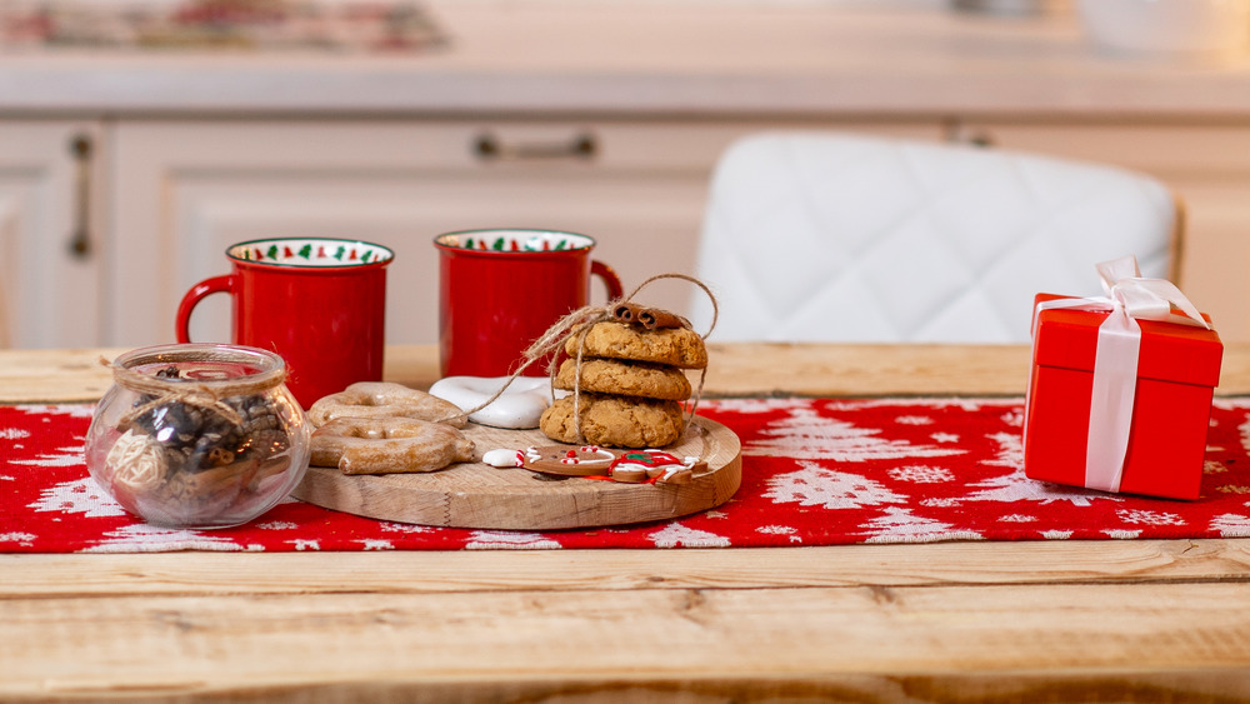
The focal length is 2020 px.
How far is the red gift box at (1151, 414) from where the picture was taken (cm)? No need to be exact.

109 cm from the camera.

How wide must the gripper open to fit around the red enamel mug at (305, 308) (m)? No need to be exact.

It's about 0.09 m across.

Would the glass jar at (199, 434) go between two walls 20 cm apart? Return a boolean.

True

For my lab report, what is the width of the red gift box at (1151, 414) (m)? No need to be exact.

Roughly 0.09 m.

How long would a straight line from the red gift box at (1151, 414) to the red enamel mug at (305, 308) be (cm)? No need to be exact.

Best guess: 47 cm.

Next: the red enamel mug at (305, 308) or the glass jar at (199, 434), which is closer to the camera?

The glass jar is closest.

